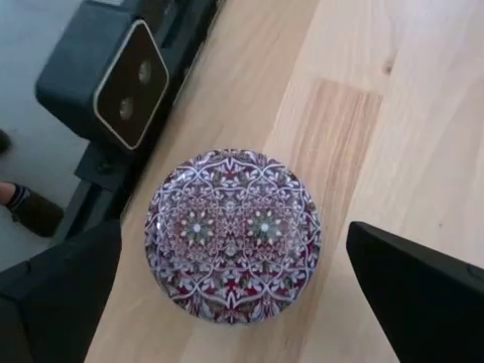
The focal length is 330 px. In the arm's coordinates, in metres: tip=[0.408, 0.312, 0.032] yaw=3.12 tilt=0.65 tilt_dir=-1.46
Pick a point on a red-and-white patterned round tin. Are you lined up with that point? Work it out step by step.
Red-and-white patterned round tin: pixel (232, 234)
Going straight down, the gripper lands at: (238, 235)
Error right in the picture ≈ -0.002 m
Error up in the picture ≈ 0.001 m
Picture right, in the arm's axes = (cos(yaw), sin(yaw)) = (cos(3.12), sin(3.12)) = (-1.000, 0.022)
Picture up, in the arm's axes = (-sin(yaw), cos(yaw)) = (-0.022, -1.000)
Move = error right * picture right + error up * picture up = -0.002 * (-1.000, 0.022) + 0.001 * (-0.022, -1.000) = (0.002, -0.001) m
Goal = tip + move = (0.408, 0.312) + (0.002, -0.001) = (0.410, 0.311) m
Distance to move = sqrt(0.002^2 + (-0.001)^2) = 0.002 m
Lined up (within 0.02 m)? 0.002 < 0.02, so yes
